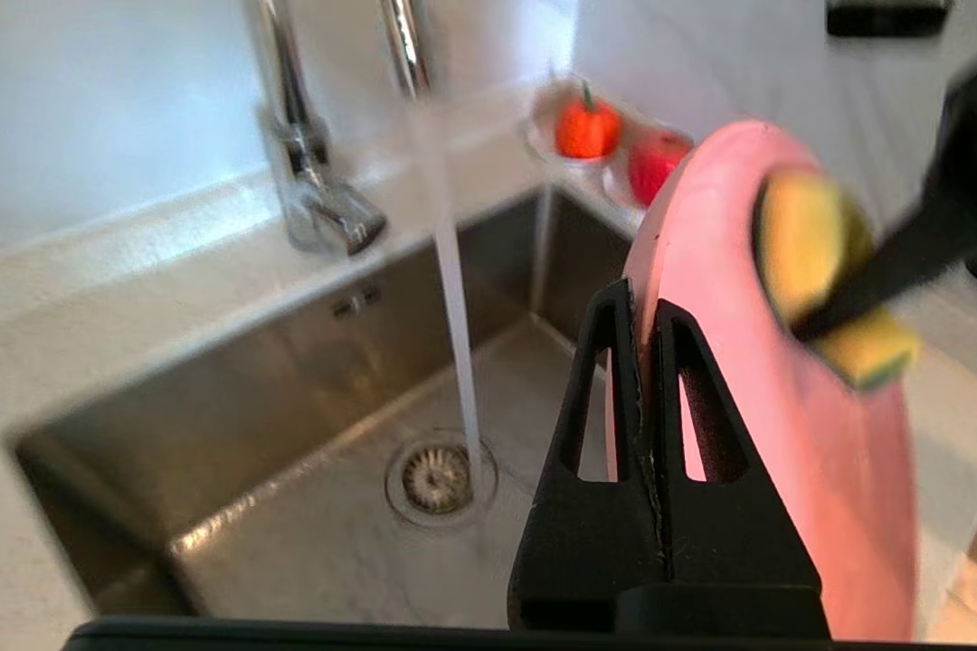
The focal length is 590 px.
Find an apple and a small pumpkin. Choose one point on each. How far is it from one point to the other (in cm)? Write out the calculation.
Apple: at (664, 146), depth ≈ 59.8 cm
Small pumpkin: at (588, 127), depth ≈ 65.1 cm
Gap across the image ≈ 8.5 cm
Depth gap = 65.1 - 59.8 = 5.3 cm
Distance = sqrt(gap across the image^2 + depth gap^2) = sqrt(8.5^2 + 5.3^2) = 10.0 cm
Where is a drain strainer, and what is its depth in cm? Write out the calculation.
Pixel: (431, 495)
Edges: (441, 429), (441, 526)
Span in the image = 526 - 429 = 97 px
Physical span ≈ 11.4 cm
Depth = focal length * physical span / span in the image = 590 * 11.4 / 97 = 69.3 cm
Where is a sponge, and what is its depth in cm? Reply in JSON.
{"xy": [801, 254], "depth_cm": 21.5}
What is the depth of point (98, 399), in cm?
42.4
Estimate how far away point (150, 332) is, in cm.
45.3
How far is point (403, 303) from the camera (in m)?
0.61
